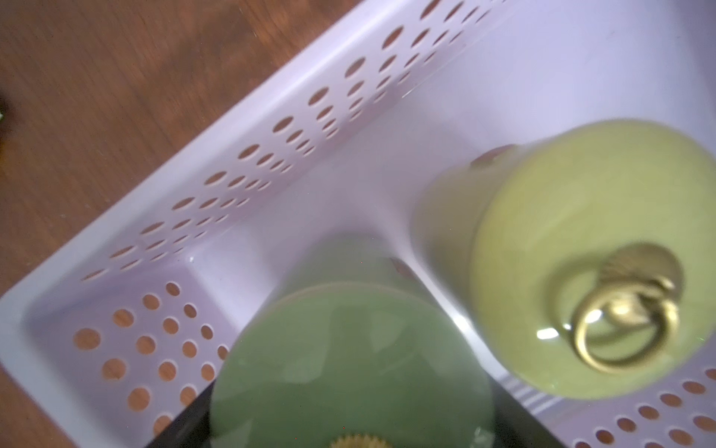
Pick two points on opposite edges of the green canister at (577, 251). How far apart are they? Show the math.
Physical span ~ 7.8 cm
Opposite edges: (548, 138), (614, 395)
Span in the image = sqrt((614 - 548)**2 + (395 - 138)**2) = 265 px
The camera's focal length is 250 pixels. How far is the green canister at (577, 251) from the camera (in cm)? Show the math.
Distance = focal length * physical span / span in the image = 250 * 7.8 / 265 = 7.4 cm
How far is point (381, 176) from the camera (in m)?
0.156
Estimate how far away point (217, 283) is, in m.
0.166
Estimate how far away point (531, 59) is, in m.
0.146
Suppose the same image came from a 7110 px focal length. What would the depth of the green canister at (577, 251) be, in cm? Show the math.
Distance = focal length * physical span / span in the image = 7110 * 7.8 / 265 = 209.3 cm
